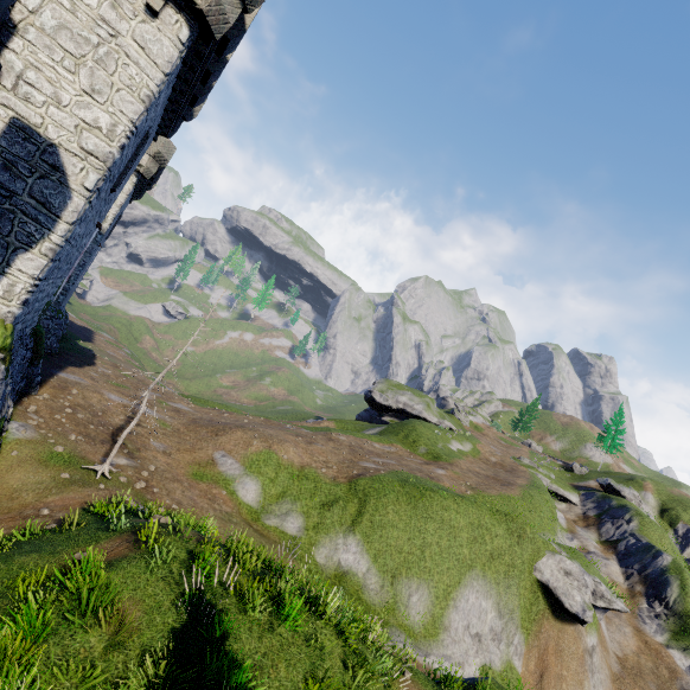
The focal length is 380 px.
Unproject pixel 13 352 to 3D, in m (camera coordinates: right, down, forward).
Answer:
(-10.50, 0.27, 11.78)

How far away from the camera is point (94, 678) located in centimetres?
596

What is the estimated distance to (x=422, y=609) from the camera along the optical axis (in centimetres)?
1905

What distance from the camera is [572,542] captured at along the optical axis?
3361 cm

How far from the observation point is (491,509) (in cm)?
2358

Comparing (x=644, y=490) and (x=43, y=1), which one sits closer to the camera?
(x=43, y=1)

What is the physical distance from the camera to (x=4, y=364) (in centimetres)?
956

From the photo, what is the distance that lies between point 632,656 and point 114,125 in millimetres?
35968

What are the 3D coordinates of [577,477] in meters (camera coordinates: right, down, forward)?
(32.39, 18.52, 53.29)

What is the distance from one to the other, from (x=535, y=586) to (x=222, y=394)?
220 feet

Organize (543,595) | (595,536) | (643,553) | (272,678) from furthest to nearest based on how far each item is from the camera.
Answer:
(595,536)
(643,553)
(543,595)
(272,678)

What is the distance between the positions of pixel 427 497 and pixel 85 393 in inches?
822

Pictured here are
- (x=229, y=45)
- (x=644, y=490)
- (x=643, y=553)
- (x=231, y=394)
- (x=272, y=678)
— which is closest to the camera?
(x=272, y=678)

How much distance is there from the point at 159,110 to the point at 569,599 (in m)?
29.4

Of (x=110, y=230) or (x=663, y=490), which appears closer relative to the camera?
(x=110, y=230)

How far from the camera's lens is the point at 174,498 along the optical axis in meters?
16.6

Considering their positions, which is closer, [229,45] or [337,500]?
[229,45]

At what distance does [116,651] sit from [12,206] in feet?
33.1

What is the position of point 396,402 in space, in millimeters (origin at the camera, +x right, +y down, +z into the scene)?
(7080, 8054, 52436)

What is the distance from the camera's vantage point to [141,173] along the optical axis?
88.8ft

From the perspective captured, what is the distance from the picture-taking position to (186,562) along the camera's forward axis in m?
8.77

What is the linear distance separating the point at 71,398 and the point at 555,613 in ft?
92.8

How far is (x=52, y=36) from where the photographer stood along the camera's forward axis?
917 cm
